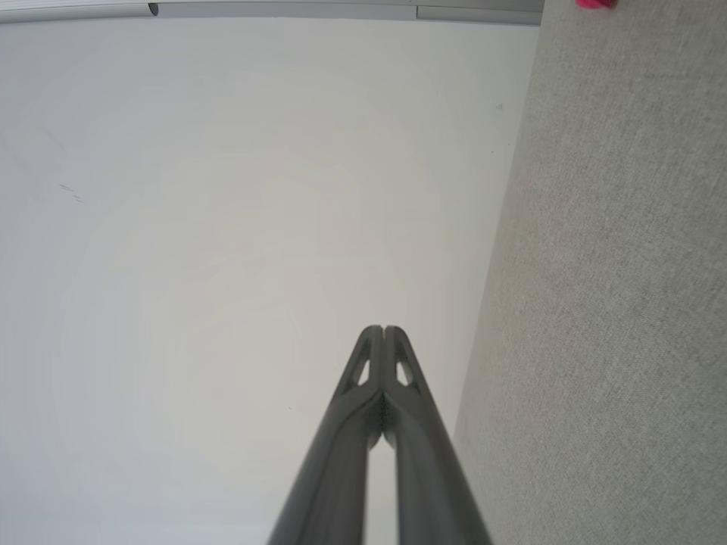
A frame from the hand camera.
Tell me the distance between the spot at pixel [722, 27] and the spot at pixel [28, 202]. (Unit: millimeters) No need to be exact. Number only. 730
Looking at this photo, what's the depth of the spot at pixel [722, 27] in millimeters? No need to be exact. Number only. 125
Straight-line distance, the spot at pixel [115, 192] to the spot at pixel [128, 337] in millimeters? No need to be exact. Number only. 233
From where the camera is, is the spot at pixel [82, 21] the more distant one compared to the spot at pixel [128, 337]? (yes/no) no
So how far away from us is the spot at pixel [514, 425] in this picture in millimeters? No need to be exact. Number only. 319
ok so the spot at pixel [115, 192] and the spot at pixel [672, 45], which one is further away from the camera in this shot spot at pixel [115, 192]
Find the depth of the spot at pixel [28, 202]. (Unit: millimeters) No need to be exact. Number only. 531
